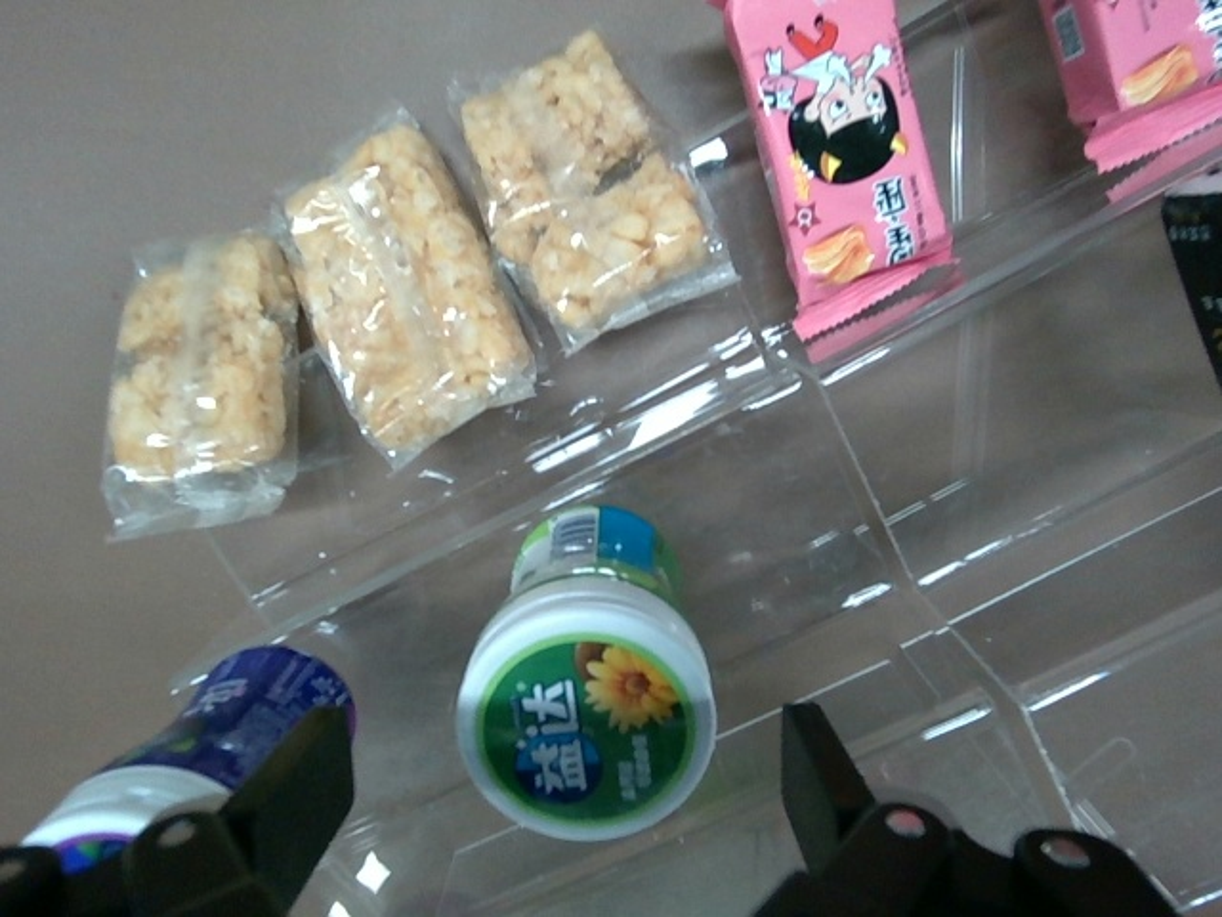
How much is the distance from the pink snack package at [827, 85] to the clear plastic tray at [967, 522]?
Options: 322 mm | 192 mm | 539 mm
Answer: 192 mm
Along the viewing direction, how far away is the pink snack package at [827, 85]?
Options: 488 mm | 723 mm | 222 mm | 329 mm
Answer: 222 mm
